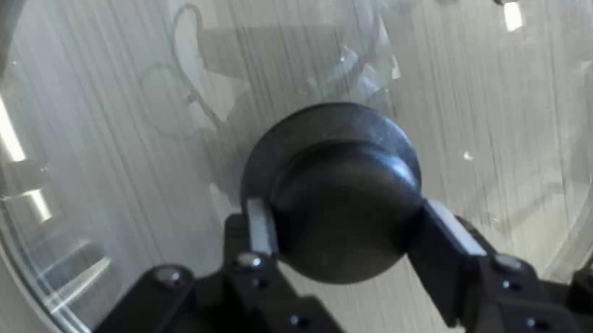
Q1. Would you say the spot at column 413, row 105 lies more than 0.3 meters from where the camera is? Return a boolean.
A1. false

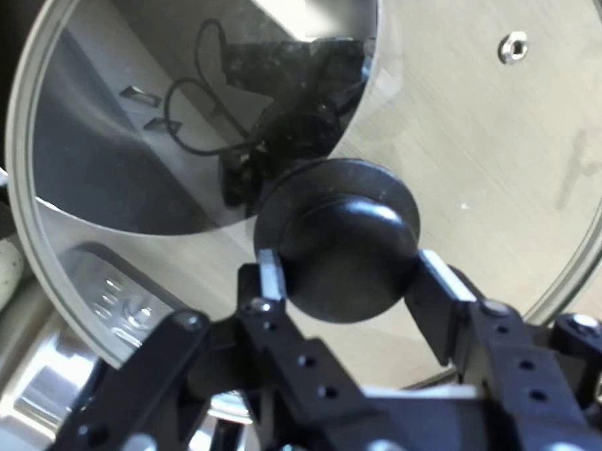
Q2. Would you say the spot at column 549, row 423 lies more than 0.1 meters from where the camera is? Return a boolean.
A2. false

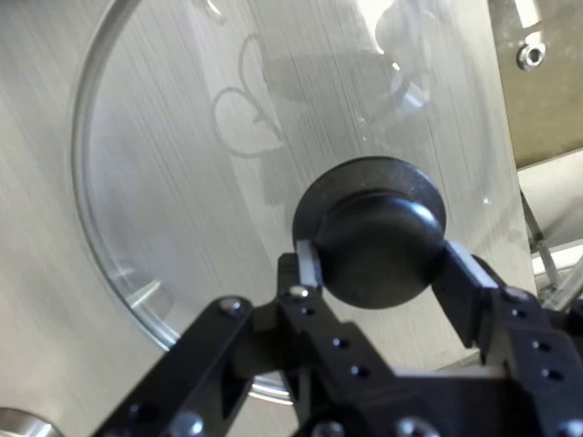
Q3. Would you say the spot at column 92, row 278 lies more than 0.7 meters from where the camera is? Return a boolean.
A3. false

